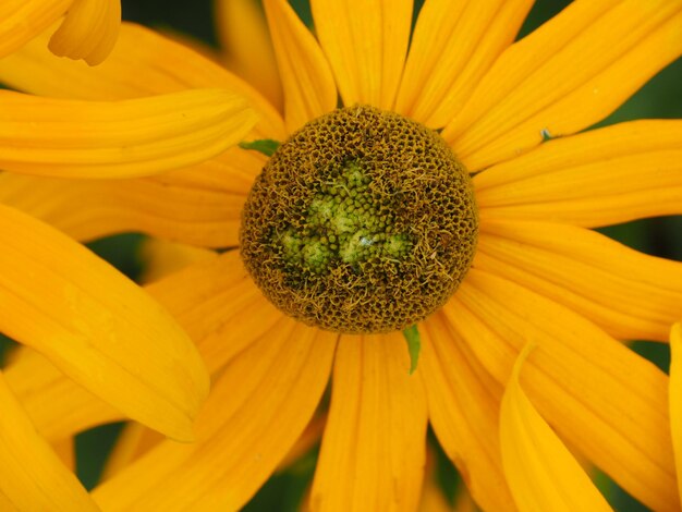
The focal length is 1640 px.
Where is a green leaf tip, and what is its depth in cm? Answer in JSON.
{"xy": [413, 345], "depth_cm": 14.4}
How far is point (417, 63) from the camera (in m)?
0.148
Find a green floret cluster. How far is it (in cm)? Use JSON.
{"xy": [344, 227], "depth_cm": 13.5}
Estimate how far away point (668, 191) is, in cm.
14.4
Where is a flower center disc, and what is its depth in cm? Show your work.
Pixel: (361, 223)
Opposite edges: (245, 263), (470, 184)
Apparent size = sqrt((470 - 245)**2 + (263 - 184)**2) = 238 px
Real size ~ 2.0 cm
Depth = focal length * real size / apparent size = 1640 * 2.0 / 238 = 13.8 cm
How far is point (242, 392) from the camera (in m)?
0.153
